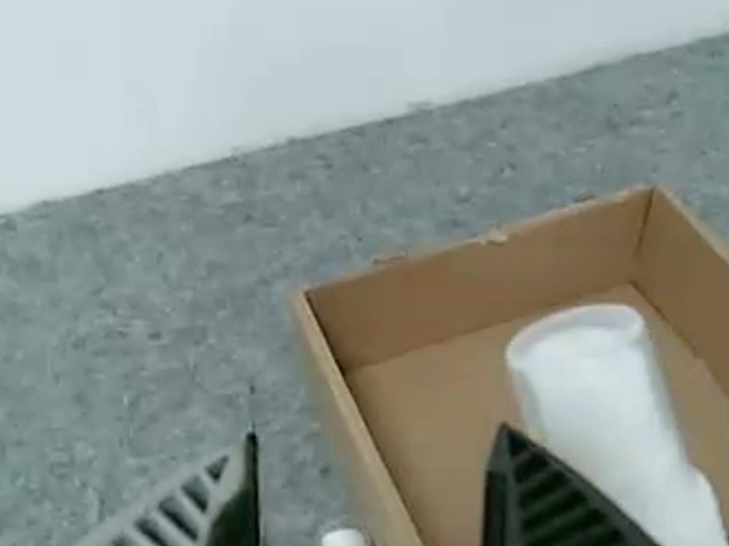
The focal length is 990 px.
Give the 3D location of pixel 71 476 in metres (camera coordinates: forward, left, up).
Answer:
(0.341, 0.101, -0.070)

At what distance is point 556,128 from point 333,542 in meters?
0.237

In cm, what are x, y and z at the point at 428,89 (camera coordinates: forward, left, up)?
(50.6, -3.2, 9.3)

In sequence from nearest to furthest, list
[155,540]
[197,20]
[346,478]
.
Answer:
1. [155,540]
2. [346,478]
3. [197,20]

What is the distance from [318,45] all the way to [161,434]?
213 millimetres

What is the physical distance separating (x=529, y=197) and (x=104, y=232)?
0.605 ft

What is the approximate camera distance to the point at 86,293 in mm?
404

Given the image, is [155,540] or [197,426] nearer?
[155,540]

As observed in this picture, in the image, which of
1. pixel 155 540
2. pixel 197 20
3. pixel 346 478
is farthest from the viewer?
pixel 197 20

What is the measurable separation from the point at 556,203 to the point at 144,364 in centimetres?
18.4

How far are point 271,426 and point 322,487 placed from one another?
0.031 meters

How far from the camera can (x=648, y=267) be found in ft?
1.247

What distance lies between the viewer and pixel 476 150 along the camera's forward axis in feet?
1.491

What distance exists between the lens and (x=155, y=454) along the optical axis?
345mm

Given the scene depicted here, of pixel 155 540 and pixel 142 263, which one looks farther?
pixel 142 263

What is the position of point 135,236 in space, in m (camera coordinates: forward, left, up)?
(0.427, 0.098, 0.016)

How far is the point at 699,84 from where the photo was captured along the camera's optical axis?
472 millimetres

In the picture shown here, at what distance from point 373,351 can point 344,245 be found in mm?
62

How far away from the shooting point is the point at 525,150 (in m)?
0.453

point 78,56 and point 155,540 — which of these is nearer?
point 155,540

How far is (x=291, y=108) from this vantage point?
49.0 cm

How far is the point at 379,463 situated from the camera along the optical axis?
0.939 feet

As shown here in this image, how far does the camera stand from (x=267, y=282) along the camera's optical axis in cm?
39.8
